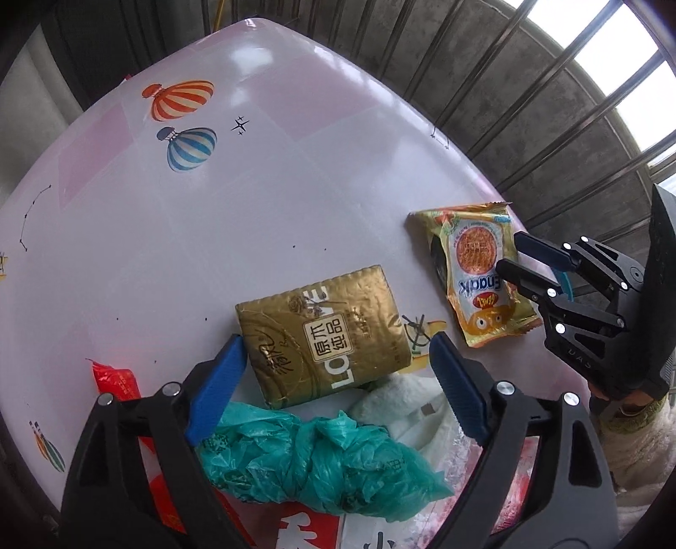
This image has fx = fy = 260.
Question: Across, is the gold packet bigger than 1 inch?
Answer: yes

Question: At what distance from the camera does the table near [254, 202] appear?
Answer: 5.9 inches

